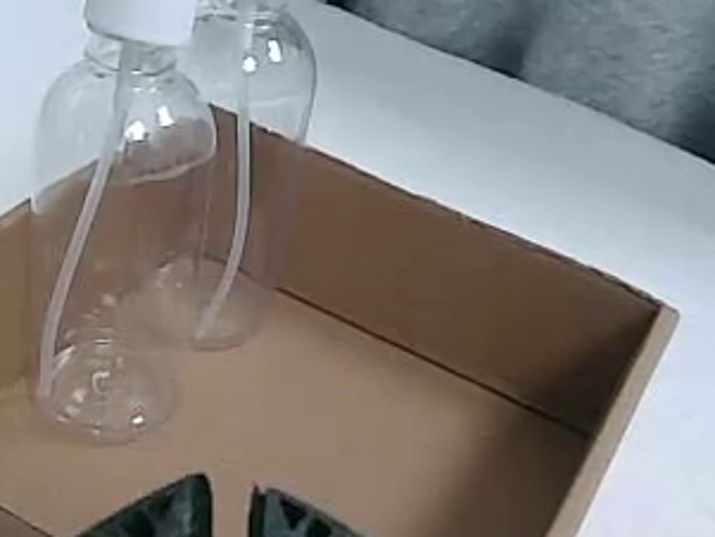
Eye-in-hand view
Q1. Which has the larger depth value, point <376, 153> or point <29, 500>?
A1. point <376, 153>

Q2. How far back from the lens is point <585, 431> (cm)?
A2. 31.7 cm

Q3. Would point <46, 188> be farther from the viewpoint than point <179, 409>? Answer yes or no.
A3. no

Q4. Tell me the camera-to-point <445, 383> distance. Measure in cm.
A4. 32.3 cm

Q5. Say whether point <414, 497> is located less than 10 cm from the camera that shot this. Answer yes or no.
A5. no

